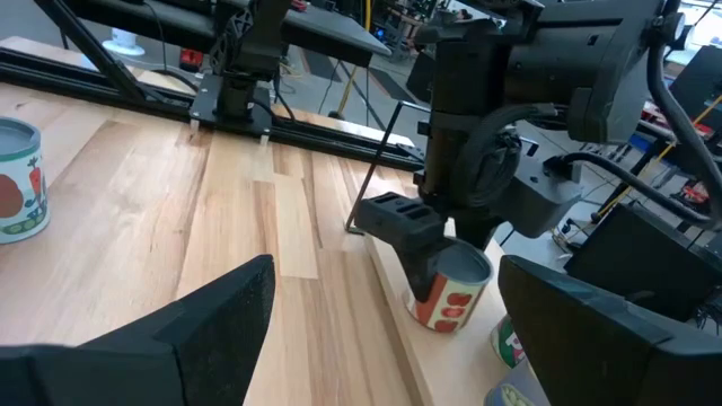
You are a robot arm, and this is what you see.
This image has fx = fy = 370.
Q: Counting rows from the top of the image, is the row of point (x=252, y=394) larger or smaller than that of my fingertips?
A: larger
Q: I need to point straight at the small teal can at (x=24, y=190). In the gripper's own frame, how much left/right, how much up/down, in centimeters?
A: left: 28.5 centimeters and down: 3.7 centimeters
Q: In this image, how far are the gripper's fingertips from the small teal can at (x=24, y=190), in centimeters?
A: 34.2 centimeters
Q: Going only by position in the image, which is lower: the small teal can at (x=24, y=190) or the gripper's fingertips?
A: the gripper's fingertips
